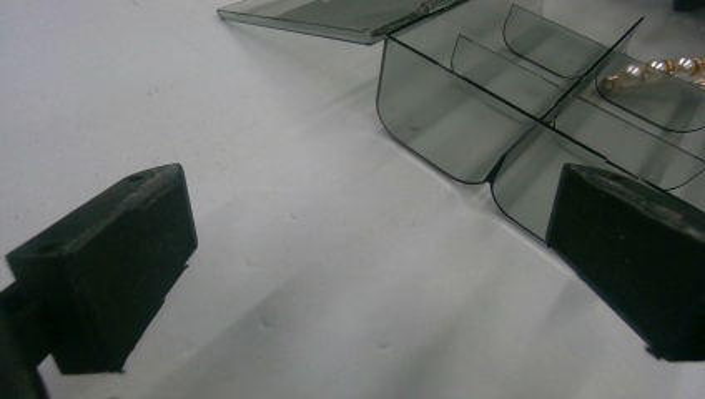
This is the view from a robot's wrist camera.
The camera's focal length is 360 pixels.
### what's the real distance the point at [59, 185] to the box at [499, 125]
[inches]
7.1 in.

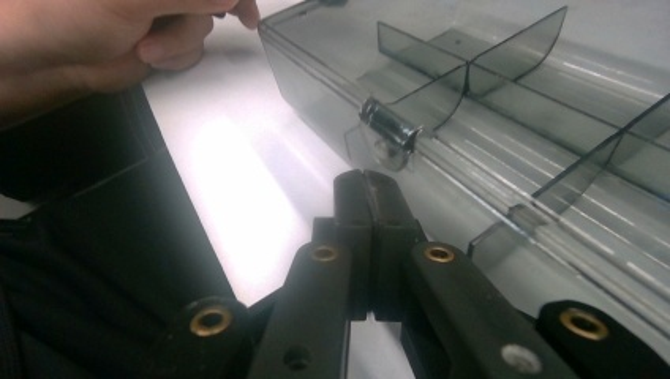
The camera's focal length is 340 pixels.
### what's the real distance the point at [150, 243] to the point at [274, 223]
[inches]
6.3 in.

